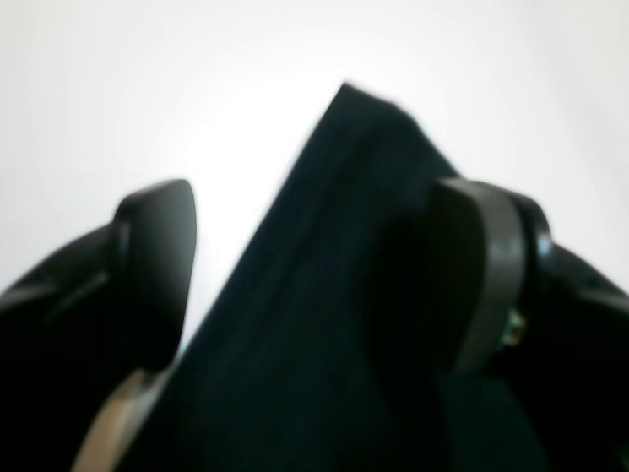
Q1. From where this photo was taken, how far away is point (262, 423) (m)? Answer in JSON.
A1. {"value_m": 0.114}

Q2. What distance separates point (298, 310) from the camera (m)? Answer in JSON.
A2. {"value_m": 0.121}

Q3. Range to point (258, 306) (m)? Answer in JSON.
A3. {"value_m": 0.119}

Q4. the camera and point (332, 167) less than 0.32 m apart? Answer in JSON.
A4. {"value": true}

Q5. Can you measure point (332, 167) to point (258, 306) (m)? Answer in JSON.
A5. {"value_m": 0.045}

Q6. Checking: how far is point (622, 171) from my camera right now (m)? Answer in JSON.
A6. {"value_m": 0.172}

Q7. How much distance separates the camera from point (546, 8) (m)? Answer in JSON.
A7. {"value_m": 0.181}

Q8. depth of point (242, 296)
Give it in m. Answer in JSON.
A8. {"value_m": 0.119}

